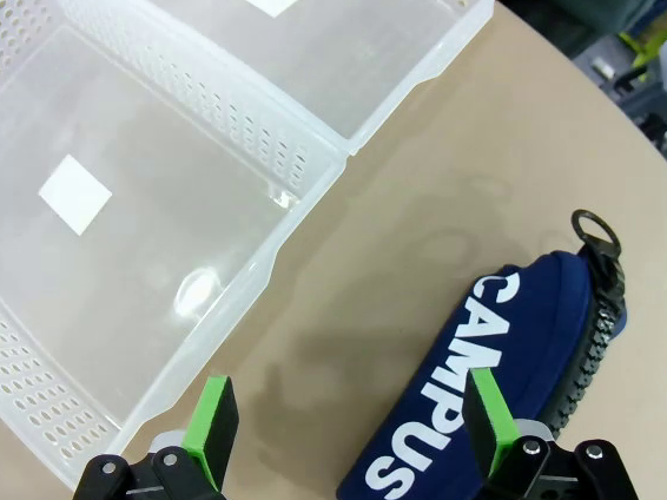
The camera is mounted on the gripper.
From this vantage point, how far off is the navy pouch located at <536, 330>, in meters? approximately 0.197 meters
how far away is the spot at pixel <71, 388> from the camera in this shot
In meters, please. approximately 0.224 meters
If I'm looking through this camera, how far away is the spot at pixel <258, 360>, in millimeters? approximately 249 millimeters
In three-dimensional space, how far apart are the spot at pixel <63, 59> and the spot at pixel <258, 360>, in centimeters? approximately 27.1 centimeters
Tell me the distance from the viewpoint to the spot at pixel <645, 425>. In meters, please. approximately 0.276 meters
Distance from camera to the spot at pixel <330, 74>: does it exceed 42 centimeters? no
